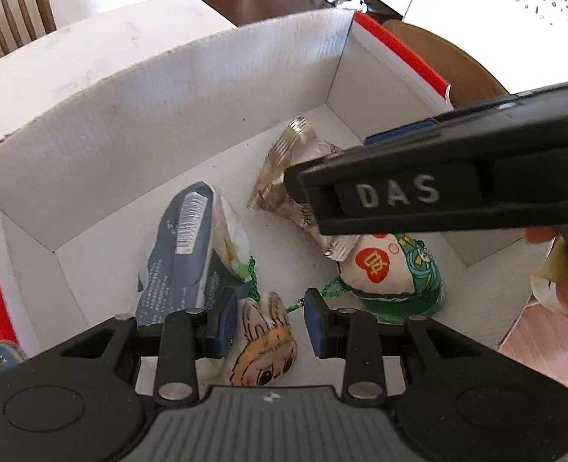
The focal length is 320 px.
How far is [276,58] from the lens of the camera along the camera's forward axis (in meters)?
0.204

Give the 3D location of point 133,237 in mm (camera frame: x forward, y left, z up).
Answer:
(216, 109, -5)

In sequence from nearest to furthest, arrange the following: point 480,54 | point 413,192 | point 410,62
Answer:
point 413,192 → point 410,62 → point 480,54

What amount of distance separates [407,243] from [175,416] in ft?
0.596

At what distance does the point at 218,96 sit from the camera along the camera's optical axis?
202 millimetres

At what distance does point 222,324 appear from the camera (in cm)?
10.6

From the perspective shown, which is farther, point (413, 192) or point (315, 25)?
point (315, 25)

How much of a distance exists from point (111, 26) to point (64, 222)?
299mm

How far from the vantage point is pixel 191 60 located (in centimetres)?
16.3

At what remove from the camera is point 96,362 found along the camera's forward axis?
0.210 ft

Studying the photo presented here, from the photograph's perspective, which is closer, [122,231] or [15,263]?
[15,263]

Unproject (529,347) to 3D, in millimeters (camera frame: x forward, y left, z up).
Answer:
(1017, -1051, -507)

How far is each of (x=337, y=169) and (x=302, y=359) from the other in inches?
6.26

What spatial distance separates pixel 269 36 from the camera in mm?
183

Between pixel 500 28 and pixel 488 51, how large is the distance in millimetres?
155

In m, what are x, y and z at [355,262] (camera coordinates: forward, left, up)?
(0.197, -0.044, -0.020)

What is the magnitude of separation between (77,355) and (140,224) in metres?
0.162

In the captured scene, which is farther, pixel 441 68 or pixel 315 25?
pixel 441 68

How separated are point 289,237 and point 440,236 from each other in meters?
0.134

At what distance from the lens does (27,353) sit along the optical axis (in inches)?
3.60

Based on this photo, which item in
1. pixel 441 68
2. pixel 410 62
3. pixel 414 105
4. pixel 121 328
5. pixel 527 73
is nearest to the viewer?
pixel 121 328

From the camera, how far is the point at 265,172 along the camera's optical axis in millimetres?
216

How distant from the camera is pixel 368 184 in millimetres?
72
